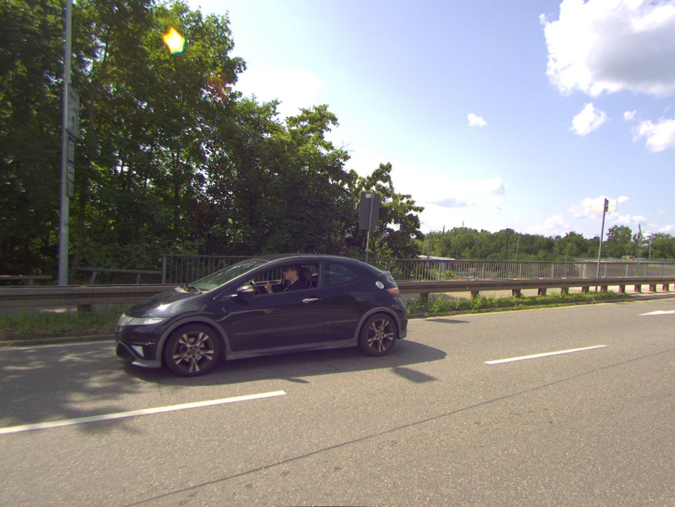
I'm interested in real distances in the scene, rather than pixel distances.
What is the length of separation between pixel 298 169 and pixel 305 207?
128 cm

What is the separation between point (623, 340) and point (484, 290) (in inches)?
283

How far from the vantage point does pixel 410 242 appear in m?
17.6

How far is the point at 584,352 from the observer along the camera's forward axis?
653cm

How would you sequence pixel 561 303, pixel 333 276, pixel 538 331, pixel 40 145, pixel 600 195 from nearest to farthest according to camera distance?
1. pixel 333 276
2. pixel 538 331
3. pixel 40 145
4. pixel 561 303
5. pixel 600 195

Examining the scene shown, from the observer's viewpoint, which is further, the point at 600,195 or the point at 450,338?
the point at 600,195

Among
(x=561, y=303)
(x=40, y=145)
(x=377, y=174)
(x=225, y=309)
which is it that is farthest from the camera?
(x=377, y=174)

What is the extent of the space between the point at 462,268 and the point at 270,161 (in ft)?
26.6

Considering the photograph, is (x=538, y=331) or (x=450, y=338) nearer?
(x=450, y=338)

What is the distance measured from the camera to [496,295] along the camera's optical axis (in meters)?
12.4

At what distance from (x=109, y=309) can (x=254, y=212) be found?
6434 millimetres

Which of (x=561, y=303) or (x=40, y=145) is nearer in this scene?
(x=40, y=145)

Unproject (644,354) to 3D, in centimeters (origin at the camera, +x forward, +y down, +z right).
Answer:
(655, 151, 480)

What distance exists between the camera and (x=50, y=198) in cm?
1016

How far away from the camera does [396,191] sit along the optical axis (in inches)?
792

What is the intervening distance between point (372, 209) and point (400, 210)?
22.2 ft

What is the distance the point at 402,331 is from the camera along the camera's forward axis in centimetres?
634

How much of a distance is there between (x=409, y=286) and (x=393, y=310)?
1.73 ft

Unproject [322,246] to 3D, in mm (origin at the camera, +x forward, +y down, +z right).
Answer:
(18000, -284, -653)

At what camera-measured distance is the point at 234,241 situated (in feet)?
44.7

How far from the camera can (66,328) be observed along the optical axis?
6814 millimetres

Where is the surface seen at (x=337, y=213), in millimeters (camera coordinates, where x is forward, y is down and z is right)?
(13195, -1208, -13)

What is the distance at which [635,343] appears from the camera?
24.0 feet
